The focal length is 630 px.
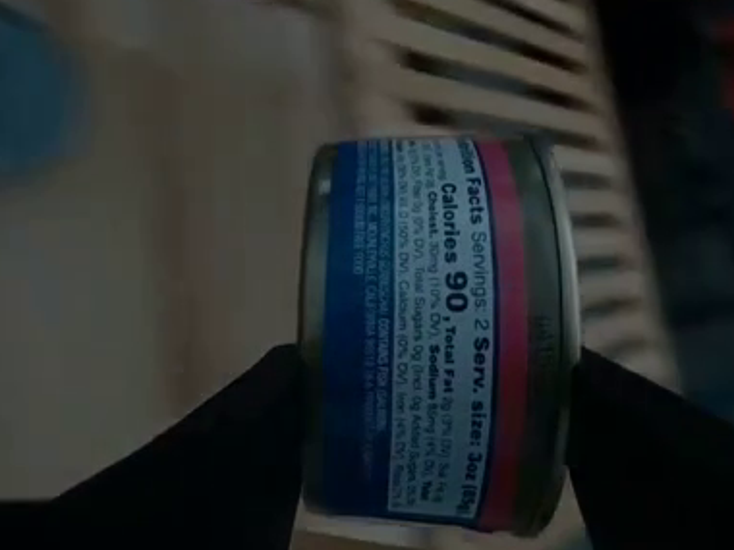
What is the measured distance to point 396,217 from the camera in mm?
101

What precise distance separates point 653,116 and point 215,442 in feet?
9.777

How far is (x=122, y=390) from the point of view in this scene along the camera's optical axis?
339mm

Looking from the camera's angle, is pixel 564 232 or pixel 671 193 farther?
pixel 671 193

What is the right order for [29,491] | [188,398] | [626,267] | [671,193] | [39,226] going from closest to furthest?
1. [29,491]
2. [39,226]
3. [188,398]
4. [626,267]
5. [671,193]

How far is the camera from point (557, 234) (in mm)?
101

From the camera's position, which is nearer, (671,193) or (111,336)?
(111,336)

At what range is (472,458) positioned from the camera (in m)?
0.100

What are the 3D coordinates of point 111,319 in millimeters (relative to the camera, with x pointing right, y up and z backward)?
(-140, -24, -343)

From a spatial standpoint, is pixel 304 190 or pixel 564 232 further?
pixel 304 190

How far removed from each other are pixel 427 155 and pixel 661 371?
1.243 ft

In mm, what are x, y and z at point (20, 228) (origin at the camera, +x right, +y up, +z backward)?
(-177, 24, -320)

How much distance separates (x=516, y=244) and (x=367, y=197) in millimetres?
25

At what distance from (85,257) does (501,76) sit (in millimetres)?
255

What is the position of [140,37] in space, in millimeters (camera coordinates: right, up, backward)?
(-143, 149, -390)

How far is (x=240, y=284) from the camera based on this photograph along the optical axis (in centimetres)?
40.4

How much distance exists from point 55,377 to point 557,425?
28.9 cm

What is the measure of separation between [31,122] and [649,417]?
31.5cm

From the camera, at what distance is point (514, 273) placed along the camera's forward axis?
98 millimetres

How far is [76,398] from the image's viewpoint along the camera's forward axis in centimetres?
32.3

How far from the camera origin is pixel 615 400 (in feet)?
0.268

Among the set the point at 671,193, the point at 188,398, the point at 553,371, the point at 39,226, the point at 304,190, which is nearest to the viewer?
the point at 553,371

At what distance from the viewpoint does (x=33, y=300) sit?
31.8 cm
